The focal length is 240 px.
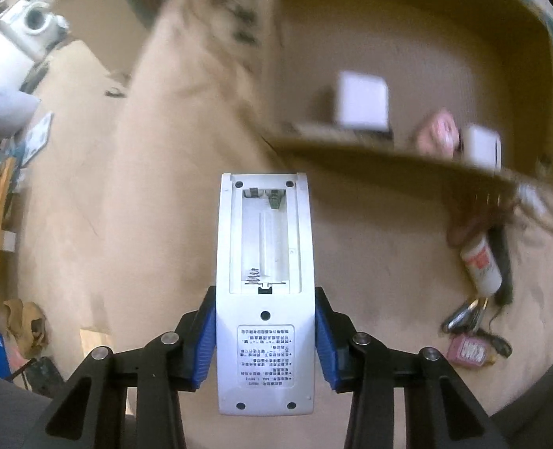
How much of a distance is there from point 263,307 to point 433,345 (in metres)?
0.143

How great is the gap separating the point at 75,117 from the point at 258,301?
3.930 feet

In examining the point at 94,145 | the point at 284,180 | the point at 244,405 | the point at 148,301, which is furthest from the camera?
the point at 94,145

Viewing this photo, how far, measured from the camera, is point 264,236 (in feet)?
0.388

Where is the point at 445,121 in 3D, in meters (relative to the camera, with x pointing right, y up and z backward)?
(0.142, 0.086, -0.153)

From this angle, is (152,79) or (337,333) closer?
(337,333)

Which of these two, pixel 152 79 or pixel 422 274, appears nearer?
pixel 422 274

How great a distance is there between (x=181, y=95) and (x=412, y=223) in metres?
0.214

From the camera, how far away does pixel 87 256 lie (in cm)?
63.4

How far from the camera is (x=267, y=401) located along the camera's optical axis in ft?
0.273

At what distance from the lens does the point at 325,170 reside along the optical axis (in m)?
0.163

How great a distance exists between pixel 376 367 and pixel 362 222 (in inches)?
4.23

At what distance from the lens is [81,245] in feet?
2.104

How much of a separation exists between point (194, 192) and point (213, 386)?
0.451 ft

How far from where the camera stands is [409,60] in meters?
0.156

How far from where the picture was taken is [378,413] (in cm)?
4.4

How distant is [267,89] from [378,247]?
0.142 metres

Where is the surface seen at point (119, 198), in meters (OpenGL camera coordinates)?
(-0.125, 0.021, -0.164)

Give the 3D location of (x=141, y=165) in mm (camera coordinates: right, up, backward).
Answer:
(-107, 48, -169)

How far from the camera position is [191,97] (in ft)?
0.588

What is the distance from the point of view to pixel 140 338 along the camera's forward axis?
14.2 centimetres

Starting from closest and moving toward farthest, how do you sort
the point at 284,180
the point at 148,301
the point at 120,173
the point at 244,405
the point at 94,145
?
the point at 244,405, the point at 284,180, the point at 148,301, the point at 120,173, the point at 94,145

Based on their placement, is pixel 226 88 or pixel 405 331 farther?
pixel 226 88
